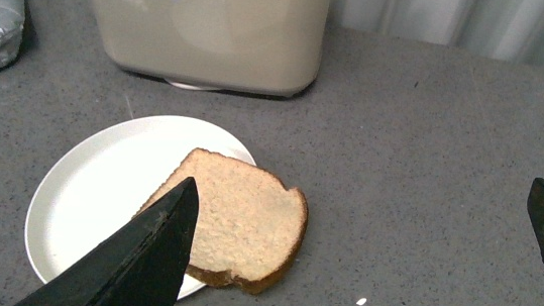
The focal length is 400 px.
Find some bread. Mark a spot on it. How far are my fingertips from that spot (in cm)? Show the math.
Where the fingertips would meet: at (353, 189), depth ≈ 10.0 cm
Bread: at (251, 222), depth ≈ 32.5 cm
Forward = object depth − fingertip depth = 32.5 − 10.0 = 22.5 cm
Right of the fingertips ≈ -6.5 cm
Down from the fingertips ≈ 7.8 cm
Distance = √(forward² + right² + down²) = √(22.5² + (-6.5)² + 7.8²) = 24.7 cm
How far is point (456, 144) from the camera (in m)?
0.47
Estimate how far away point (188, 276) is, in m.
0.30
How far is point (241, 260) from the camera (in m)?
0.30
